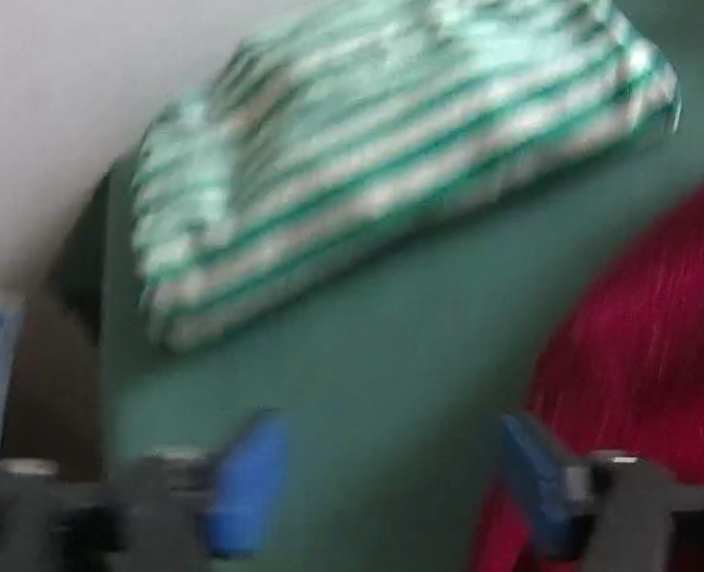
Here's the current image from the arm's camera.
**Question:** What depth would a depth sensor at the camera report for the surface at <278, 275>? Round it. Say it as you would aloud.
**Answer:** Twenty-nine centimetres.

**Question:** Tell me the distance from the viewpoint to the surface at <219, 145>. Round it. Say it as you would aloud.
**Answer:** Thirty-two centimetres.

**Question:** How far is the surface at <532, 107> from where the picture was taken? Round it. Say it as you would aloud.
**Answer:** Twenty-eight centimetres.

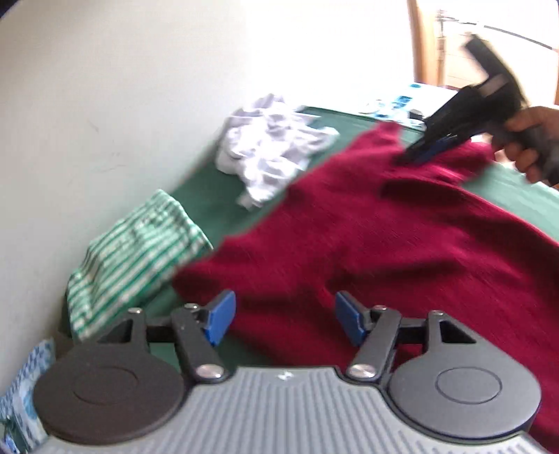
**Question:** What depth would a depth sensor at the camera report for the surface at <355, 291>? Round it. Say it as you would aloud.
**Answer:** Twenty-seven centimetres.

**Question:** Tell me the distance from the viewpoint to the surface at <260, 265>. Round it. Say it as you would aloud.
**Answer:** Thirty centimetres.

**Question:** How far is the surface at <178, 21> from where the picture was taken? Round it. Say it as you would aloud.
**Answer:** Thirty-five centimetres.

